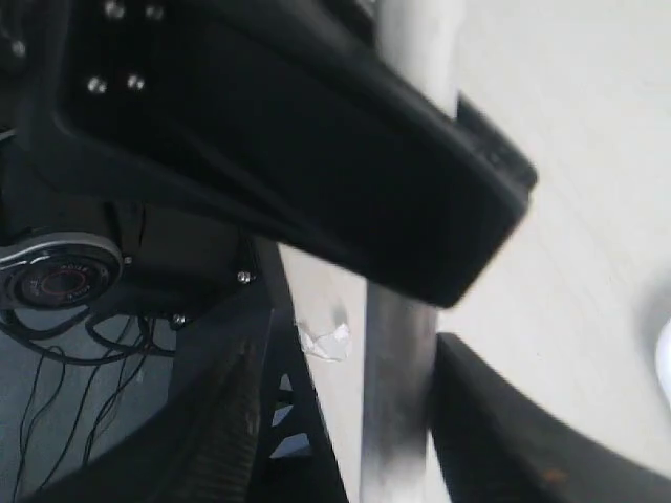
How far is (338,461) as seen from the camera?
13.06 inches

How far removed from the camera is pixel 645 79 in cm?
27.8

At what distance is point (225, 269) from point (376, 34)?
0.308m

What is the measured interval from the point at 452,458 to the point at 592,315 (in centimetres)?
20.1

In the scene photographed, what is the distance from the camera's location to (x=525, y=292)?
0.288 meters

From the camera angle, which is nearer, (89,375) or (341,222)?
(341,222)

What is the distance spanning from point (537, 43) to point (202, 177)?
295 mm

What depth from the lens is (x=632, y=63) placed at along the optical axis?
0.930 feet

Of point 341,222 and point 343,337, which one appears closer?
point 341,222

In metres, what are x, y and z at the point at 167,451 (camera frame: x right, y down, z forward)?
(-0.024, 0.031, 0.074)

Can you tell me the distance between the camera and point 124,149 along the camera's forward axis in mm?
81

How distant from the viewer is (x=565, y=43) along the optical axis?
1.007 ft

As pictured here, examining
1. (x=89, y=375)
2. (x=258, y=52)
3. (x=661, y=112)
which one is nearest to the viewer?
(x=258, y=52)

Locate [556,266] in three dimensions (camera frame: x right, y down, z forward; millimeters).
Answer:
(120, 19, 282)

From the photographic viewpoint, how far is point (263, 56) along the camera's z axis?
73 millimetres

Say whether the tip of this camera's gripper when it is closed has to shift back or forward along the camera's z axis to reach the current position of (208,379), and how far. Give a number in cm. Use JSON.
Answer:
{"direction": "back", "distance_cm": 2.4}

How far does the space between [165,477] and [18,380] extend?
2.797m

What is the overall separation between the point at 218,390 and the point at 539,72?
0.951 ft

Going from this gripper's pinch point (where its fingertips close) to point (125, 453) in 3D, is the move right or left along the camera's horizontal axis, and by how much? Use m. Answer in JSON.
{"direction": "left", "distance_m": 0.031}

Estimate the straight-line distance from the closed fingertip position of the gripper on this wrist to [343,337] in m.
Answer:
0.232

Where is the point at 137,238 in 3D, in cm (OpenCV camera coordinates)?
(-12.1, 0.5, 32.1)

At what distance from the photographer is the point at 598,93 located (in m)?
0.290

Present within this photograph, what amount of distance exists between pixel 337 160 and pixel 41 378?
2637 millimetres

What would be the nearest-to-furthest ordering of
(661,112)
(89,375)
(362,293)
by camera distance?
1. (661,112)
2. (362,293)
3. (89,375)

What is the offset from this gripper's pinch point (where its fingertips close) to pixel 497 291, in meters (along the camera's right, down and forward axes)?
(0.092, 0.001, 0.176)

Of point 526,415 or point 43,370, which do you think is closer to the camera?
point 526,415

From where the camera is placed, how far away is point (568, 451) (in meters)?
0.071
